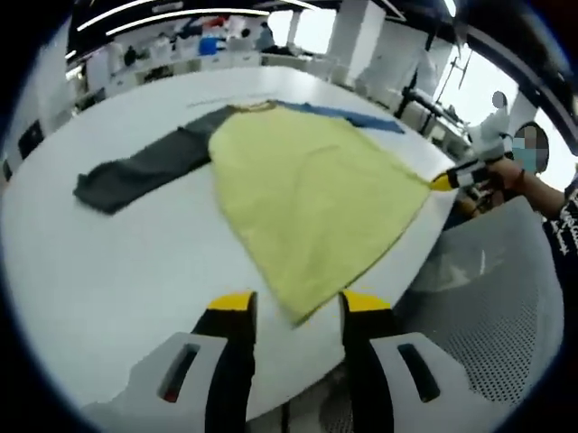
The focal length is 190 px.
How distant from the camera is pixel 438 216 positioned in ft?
0.921

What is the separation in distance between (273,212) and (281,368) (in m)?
0.159

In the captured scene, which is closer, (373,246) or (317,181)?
(373,246)

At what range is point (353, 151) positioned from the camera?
347mm

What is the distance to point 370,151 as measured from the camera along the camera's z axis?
366 mm

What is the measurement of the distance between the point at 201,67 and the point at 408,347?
249.5 centimetres

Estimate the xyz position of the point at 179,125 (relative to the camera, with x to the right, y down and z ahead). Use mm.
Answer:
(-228, -168, 296)

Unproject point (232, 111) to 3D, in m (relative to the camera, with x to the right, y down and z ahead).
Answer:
(-0.144, -0.227, 0.373)

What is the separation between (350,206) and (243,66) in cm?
250.2

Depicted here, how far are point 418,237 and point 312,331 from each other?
0.198 metres

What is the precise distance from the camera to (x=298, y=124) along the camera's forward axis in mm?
373

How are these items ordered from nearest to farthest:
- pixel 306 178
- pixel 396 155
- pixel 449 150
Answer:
1. pixel 306 178
2. pixel 396 155
3. pixel 449 150

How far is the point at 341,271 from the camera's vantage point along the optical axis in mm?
181

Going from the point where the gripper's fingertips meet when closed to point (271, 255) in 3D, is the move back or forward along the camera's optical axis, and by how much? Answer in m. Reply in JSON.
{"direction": "forward", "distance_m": 0.056}

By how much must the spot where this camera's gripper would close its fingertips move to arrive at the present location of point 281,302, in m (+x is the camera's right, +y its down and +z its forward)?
(-0.010, 0.028, 0.028)

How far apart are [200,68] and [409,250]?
248.9cm

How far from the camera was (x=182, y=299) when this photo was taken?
0.133 m

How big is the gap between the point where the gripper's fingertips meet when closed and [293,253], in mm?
62

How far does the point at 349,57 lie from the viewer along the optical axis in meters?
3.028

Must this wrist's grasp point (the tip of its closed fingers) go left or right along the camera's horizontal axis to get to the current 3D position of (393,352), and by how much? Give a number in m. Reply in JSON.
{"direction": "right", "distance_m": 0.040}

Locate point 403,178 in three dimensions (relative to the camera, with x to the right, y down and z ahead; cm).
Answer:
(20.8, -6.6, 32.8)

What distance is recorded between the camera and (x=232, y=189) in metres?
0.223

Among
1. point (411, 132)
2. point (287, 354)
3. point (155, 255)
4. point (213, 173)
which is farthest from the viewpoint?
point (411, 132)

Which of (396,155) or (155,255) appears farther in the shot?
(396,155)

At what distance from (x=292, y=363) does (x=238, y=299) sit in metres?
0.084

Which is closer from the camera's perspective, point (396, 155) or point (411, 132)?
point (396, 155)

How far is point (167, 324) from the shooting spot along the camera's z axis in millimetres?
114
